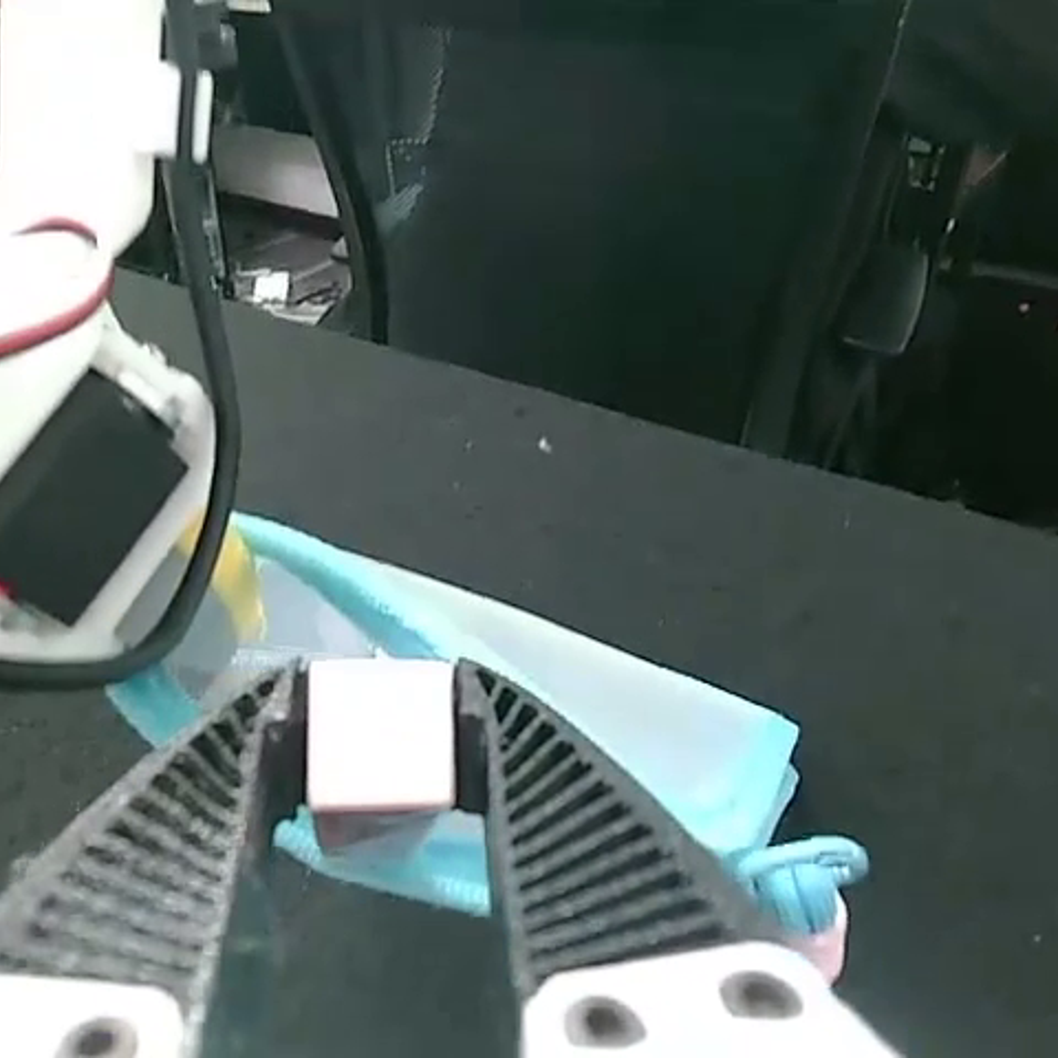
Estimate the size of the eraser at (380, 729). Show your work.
Actual size ≈ 1.9 cm
Opposite edges: (380, 657), (380, 814)
Size in pixels = 814 − 657 = 157 px
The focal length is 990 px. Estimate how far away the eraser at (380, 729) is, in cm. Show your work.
Depth = focal length × actual size ÷ size in pixels = 990 × 1.9 ÷ 157 = 12.0 cm
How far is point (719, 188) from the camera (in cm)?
66.8
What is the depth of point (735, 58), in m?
0.613
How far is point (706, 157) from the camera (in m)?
0.660
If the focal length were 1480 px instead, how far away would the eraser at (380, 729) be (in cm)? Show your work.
Depth = focal length × actual size ÷ size in pixels = 1480 × 1.9 ÷ 157 = 17.9 cm
